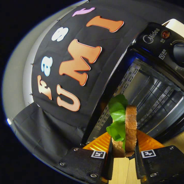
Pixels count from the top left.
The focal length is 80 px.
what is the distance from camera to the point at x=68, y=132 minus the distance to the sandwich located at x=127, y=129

~79.5 cm

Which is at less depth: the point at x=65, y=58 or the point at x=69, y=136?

The point at x=65, y=58

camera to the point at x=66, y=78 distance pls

~71.8 cm

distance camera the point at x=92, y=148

~7.9 cm

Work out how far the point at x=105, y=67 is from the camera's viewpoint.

~55.0 cm

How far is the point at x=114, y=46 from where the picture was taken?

~46.8 cm

